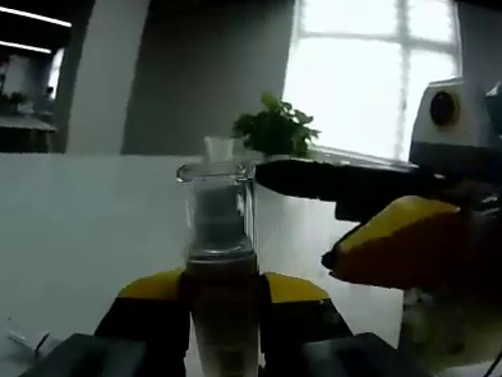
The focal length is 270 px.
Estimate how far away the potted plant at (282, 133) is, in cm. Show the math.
Physical size ≈ 28.7 cm
Endpoints: (246, 114), (308, 147)
Size in the image = sqrt((308 - 246)^2 + (147 - 114)^2) = 70 px
Distance from the camera = focal length * physical size / size in the image = 270 * 28.7 / 70 = 110.7 cm
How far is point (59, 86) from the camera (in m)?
2.65
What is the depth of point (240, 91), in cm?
282.3
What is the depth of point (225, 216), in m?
0.09
